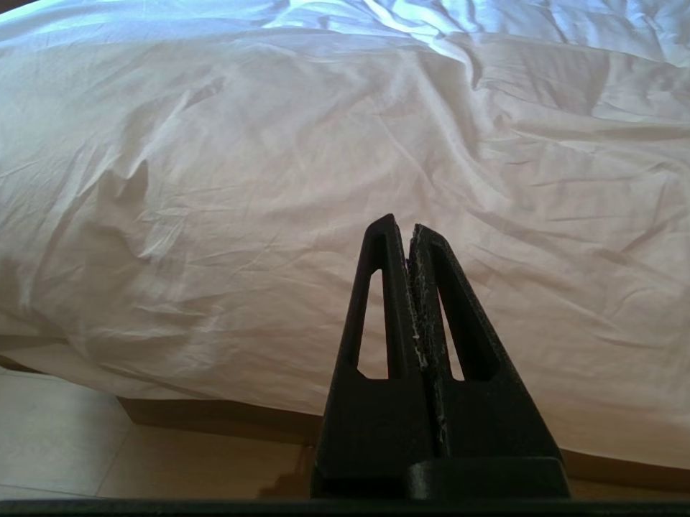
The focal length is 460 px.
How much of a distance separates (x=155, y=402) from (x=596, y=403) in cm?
66.9

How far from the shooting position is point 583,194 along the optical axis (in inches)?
15.58

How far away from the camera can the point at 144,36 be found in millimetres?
584

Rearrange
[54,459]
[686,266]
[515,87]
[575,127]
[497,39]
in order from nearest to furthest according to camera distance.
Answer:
1. [686,266]
2. [575,127]
3. [515,87]
4. [497,39]
5. [54,459]

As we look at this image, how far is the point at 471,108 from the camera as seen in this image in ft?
1.558

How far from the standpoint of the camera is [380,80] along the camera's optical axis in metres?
0.516

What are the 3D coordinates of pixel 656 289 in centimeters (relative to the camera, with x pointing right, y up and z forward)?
(25.3, -2.6, 36.6)

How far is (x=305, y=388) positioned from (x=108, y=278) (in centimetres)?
21.4

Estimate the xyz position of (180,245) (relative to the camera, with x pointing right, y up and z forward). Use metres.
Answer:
(-0.145, 0.011, 0.427)

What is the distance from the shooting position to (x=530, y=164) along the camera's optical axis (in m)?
0.417

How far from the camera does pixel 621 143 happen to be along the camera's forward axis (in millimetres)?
425

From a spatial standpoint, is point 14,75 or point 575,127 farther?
point 14,75

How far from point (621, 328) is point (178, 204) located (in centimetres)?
38.6

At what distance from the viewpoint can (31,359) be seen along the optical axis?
0.598 m

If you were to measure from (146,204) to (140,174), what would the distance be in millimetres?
27

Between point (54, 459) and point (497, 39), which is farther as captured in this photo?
point (54, 459)

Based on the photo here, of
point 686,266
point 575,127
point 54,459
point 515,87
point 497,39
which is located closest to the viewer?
point 686,266

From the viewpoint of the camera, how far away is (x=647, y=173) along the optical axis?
40.4cm

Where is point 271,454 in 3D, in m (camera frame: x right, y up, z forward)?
(-0.125, -0.336, 0.809)

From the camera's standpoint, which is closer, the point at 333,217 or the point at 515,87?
the point at 333,217

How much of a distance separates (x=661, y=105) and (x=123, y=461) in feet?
3.117

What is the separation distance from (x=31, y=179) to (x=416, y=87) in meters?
0.381

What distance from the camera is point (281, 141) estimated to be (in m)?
0.435
